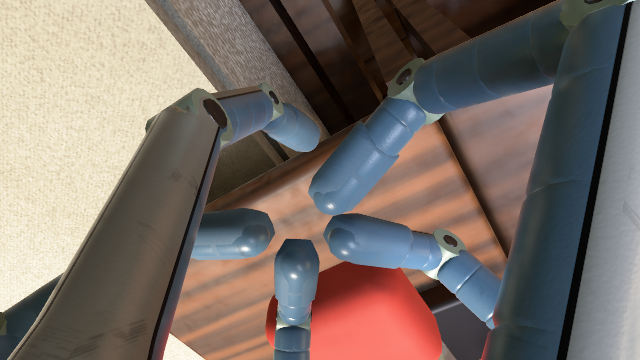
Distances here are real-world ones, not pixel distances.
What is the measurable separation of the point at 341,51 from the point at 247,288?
462mm

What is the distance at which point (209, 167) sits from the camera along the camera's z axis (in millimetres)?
78

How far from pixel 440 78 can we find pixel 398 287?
0.117 meters

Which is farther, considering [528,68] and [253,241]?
[253,241]

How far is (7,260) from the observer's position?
24.88 inches

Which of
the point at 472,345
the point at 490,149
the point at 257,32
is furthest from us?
the point at 257,32

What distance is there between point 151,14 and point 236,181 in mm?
226

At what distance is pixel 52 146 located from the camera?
0.522 m

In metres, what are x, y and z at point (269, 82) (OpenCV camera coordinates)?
(-0.081, -0.156, 0.649)

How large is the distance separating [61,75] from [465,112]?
0.452m

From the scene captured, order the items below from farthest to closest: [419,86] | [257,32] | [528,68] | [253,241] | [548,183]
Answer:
[257,32] → [253,241] → [419,86] → [528,68] → [548,183]

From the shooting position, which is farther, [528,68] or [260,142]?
[260,142]

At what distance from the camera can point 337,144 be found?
403mm

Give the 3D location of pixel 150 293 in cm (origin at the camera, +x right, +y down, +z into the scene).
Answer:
(-2.1, 1.4, 5.1)

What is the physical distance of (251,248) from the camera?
4.67 inches

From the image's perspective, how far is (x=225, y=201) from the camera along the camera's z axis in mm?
451

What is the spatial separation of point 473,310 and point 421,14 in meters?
0.515

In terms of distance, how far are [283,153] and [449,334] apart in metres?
0.316

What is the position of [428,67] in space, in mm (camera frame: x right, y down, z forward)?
(26, -26, 95)

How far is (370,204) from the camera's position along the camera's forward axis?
431 millimetres

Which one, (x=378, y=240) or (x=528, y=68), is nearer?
(x=528, y=68)

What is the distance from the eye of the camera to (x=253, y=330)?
54.7 cm

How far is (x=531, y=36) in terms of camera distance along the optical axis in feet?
0.234
